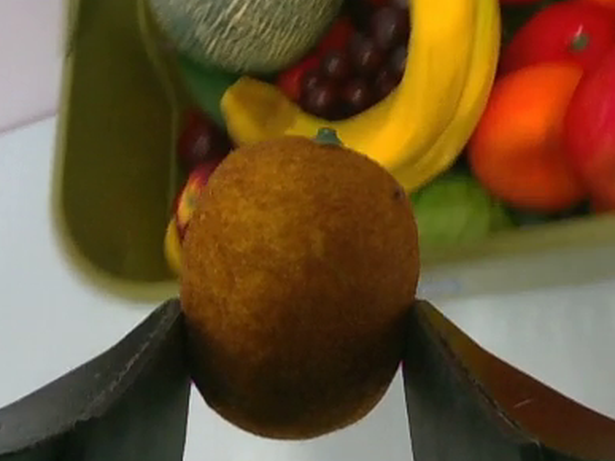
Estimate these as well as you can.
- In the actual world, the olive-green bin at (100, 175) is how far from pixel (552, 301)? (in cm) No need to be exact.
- 30 cm.
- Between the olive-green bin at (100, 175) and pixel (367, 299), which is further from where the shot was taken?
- The olive-green bin at (100, 175).
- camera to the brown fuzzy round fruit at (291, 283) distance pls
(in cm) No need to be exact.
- 11 cm.
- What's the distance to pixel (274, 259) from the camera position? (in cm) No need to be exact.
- 11 cm.
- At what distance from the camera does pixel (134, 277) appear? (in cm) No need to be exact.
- 37 cm.
